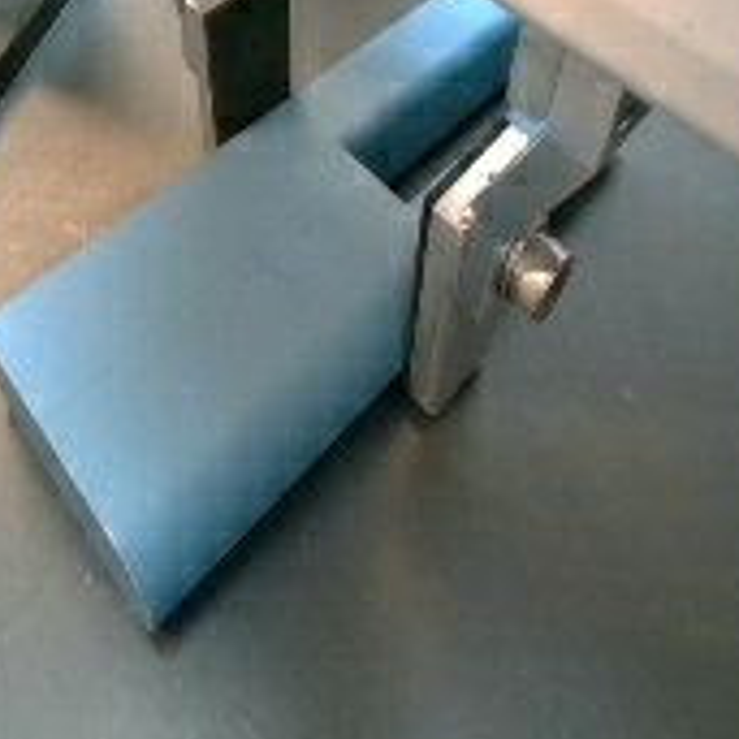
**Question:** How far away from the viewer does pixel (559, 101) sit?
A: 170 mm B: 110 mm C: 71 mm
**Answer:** B: 110 mm

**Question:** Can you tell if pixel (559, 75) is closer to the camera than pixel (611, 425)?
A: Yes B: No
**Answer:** A: Yes

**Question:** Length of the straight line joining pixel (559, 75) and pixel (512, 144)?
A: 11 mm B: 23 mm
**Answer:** A: 11 mm

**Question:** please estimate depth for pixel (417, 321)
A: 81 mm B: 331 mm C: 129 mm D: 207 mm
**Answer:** C: 129 mm

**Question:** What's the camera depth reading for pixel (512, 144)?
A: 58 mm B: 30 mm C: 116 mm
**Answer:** C: 116 mm

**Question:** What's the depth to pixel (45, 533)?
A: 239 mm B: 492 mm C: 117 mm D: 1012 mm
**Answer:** C: 117 mm

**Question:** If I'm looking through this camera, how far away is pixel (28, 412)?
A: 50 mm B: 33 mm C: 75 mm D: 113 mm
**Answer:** D: 113 mm

